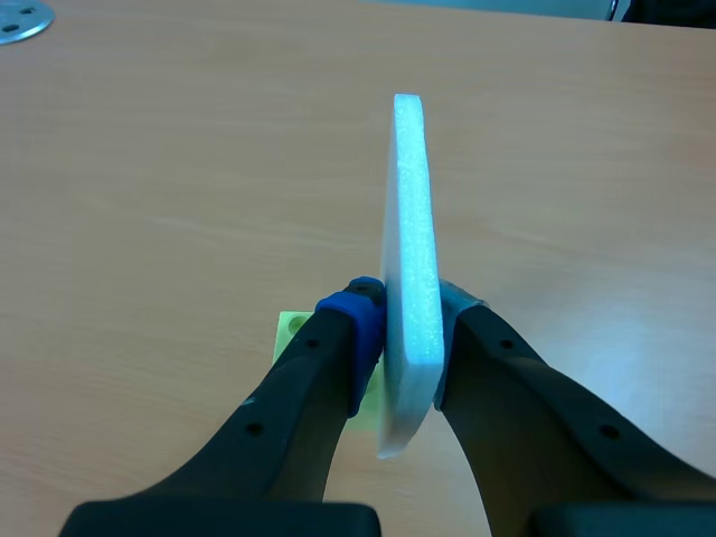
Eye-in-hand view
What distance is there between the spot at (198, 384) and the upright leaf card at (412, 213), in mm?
approx. 138 millimetres
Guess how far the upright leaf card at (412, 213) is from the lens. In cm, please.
approx. 9 centimetres
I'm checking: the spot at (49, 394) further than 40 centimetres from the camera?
no
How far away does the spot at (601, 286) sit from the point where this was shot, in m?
approx. 0.21 metres
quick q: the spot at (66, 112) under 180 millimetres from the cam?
no
